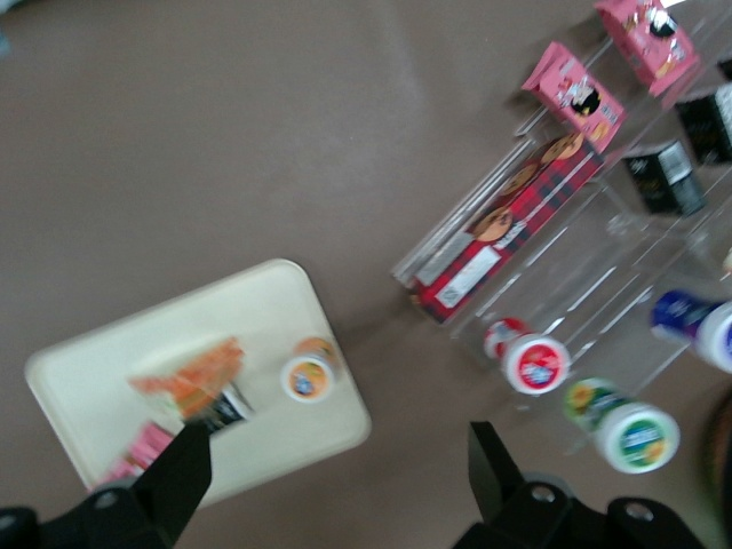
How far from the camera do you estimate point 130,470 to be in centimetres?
55.2

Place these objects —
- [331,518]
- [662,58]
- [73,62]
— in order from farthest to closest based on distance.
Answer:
[331,518] → [73,62] → [662,58]

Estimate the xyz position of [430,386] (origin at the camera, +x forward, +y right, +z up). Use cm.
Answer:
(58.6, 7.9, -14.8)

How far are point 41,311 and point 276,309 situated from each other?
0.296 m

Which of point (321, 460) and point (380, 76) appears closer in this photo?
point (380, 76)

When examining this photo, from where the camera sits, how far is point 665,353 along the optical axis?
590mm

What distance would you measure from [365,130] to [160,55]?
25.4 centimetres

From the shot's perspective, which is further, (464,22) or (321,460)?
(321,460)

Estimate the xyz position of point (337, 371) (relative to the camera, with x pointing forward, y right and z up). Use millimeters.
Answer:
(573, -43, -125)

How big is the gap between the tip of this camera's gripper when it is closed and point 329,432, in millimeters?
465

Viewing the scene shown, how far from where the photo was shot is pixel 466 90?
53.1 centimetres

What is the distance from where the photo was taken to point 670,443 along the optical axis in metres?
0.358

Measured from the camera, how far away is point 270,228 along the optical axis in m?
0.546

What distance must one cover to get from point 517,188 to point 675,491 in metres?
0.515

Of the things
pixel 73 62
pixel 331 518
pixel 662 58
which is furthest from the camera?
pixel 331 518

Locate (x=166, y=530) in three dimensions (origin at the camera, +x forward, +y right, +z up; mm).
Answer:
(109, -51, -64)

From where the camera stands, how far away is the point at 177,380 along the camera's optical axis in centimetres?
48.2

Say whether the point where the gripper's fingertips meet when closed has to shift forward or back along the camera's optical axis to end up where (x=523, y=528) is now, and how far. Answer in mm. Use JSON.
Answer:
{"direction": "back", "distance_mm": 73}

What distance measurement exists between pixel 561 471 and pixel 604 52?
0.552 m

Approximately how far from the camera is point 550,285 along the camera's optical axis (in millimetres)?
568

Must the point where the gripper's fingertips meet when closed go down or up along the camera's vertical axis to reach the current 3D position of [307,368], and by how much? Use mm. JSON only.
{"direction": "down", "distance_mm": 51}

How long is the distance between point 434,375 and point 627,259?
292 millimetres

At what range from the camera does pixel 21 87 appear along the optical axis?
511 millimetres

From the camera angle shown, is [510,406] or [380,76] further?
[510,406]

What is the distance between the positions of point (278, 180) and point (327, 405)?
0.976 feet

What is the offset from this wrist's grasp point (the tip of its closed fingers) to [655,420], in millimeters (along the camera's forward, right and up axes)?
(200, 241, -65)

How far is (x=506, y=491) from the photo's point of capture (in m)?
0.104
